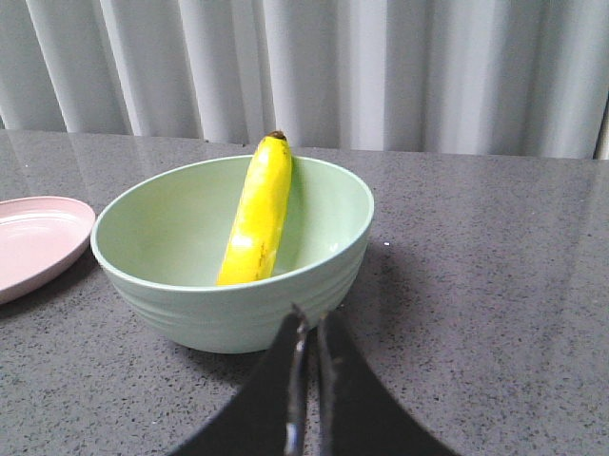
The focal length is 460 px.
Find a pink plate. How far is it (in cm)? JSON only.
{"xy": [45, 230], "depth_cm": 50.5}
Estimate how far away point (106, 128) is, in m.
0.832
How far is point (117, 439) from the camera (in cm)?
28.0
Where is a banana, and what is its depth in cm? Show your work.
Position in the image: (257, 230)
Endpoints: (238, 205), (284, 217)
Size in pixels = √((284 − 238)² + (217 − 205)²) = 48 px
Real size ≈ 3.8 cm
Depth = focal length × real size ÷ size in pixels = 460 × 3.8 ÷ 48 = 36.4 cm
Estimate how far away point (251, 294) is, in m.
0.255
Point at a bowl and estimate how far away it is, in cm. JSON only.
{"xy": [159, 237], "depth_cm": 38.5}
